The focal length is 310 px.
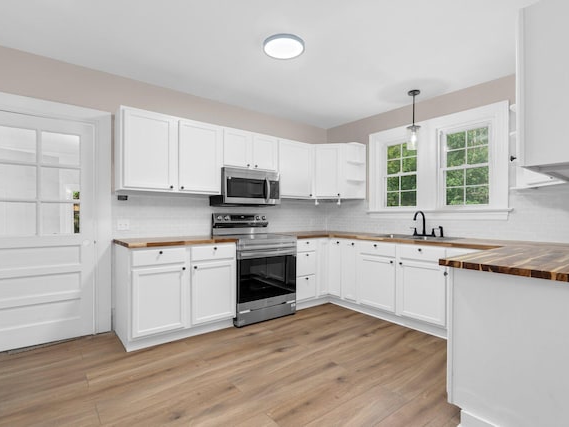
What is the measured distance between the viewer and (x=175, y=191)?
314 centimetres

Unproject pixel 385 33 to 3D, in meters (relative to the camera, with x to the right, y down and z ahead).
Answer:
(0.78, -1.39, 2.44)

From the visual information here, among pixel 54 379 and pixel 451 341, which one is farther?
pixel 54 379

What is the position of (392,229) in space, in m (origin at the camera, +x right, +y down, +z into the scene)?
(1.42, 0.21, 4.16)

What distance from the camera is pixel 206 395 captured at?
6.57ft

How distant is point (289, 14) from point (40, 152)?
8.03 feet

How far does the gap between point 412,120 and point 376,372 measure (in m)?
2.99

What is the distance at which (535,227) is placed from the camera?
9.86ft

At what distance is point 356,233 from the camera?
4.33 m

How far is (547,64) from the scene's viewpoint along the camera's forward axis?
4.06 feet

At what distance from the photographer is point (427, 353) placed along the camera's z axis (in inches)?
106

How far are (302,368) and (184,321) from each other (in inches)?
47.0

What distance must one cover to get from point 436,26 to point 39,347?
13.7 ft

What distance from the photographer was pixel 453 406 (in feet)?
6.34

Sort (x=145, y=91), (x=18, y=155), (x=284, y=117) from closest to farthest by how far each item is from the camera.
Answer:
(x=18, y=155)
(x=145, y=91)
(x=284, y=117)

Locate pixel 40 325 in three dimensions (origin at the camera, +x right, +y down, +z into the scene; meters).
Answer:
(-2.17, 1.00, 2.70)

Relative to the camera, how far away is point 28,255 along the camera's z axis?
2673 mm

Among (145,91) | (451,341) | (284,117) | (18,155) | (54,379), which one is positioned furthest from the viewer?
(284,117)

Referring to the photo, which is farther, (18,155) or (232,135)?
(232,135)

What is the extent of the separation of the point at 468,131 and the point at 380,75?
126 centimetres

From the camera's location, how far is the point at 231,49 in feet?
8.71

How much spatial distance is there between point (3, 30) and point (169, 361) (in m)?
2.90
